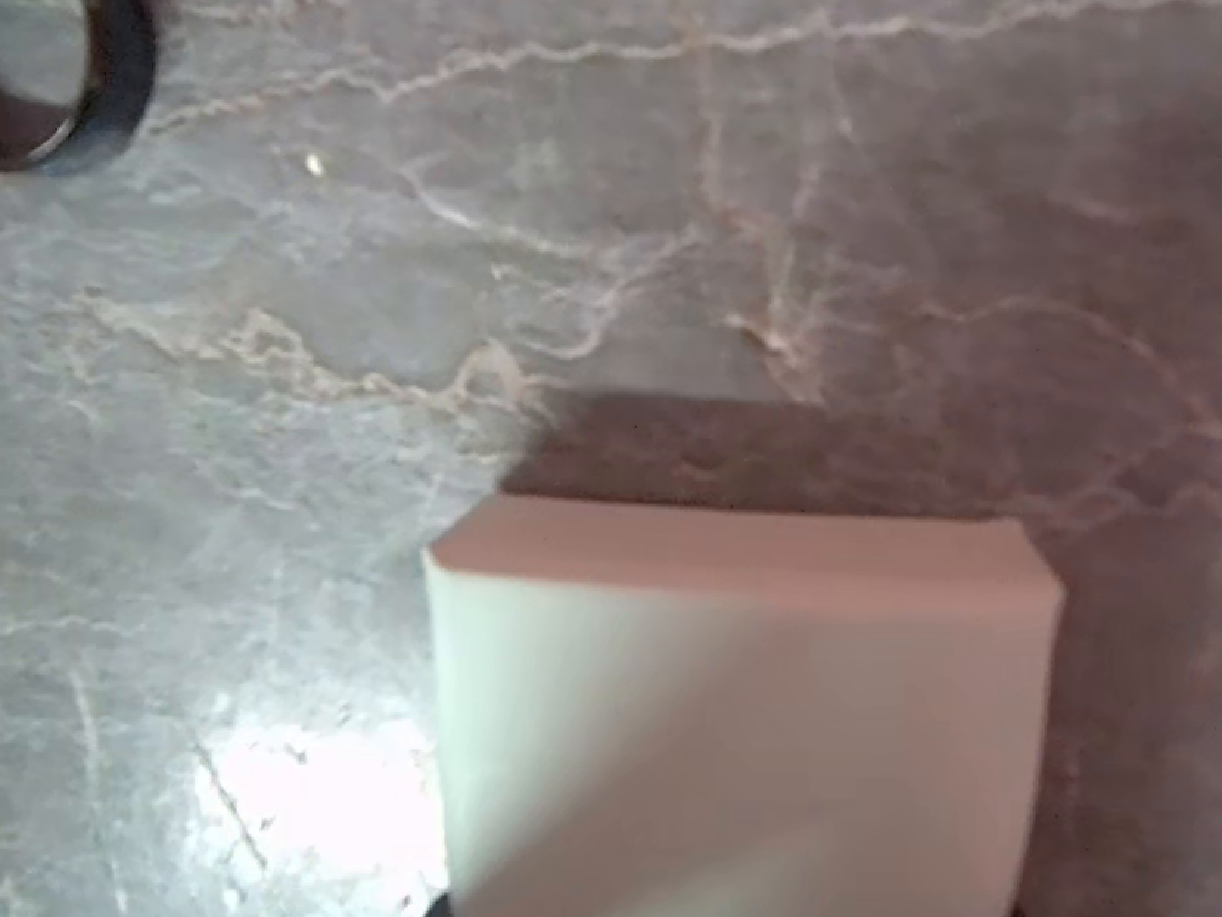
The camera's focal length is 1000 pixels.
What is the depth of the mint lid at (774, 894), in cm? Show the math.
Real size ≈ 4.6 cm
Opposite edges: (450, 894), (1016, 894)
Apparent size = 1016 − 450 = 566 px
Distance from the camera = focal length × real size / apparent size = 1000 × 4.6 / 566 = 8.1 cm
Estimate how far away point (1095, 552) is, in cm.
9.1
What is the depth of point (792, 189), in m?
0.091
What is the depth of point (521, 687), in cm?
7.9
